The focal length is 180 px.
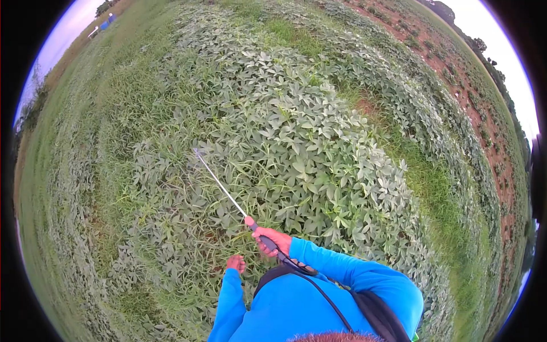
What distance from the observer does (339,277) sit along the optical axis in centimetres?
39.9

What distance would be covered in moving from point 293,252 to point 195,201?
893 millimetres

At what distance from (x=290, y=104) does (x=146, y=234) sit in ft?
4.838

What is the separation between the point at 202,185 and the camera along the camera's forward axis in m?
1.123

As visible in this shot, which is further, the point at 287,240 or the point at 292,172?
the point at 292,172

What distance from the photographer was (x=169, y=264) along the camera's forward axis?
37.04 inches

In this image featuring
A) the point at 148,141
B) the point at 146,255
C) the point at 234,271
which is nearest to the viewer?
the point at 234,271

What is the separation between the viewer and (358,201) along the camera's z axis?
1116 mm

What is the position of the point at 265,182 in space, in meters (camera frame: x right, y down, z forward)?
(-0.075, 0.025, 1.149)

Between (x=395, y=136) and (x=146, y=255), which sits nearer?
(x=146, y=255)

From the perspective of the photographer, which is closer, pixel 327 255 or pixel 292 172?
pixel 327 255

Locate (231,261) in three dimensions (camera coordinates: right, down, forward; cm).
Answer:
(-19.6, 35.7, 67.7)

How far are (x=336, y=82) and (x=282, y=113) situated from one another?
957 mm

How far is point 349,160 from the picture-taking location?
47.77 inches

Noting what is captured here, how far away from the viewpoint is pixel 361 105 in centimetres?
161.9

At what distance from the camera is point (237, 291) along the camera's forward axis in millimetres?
516

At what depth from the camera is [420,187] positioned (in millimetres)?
1349

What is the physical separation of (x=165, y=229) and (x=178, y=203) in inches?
8.34

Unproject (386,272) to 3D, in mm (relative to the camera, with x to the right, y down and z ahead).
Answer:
(218, 187, 263)

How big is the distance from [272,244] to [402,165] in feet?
4.980

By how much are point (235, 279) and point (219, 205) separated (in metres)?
0.629

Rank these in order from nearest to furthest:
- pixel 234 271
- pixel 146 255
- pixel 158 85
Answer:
pixel 234 271
pixel 146 255
pixel 158 85

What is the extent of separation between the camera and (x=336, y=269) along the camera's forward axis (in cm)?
40.6
